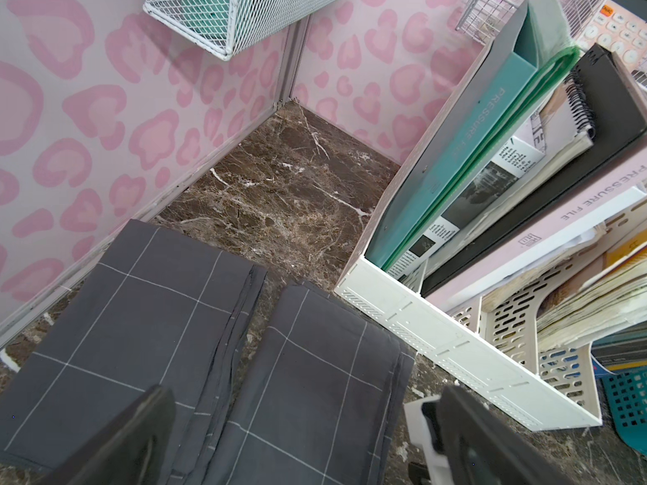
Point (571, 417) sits 37.0cm from the camera.
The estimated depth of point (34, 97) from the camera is 23.5cm.
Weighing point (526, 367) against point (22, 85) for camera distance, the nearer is point (22, 85).
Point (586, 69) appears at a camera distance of 27.9cm.
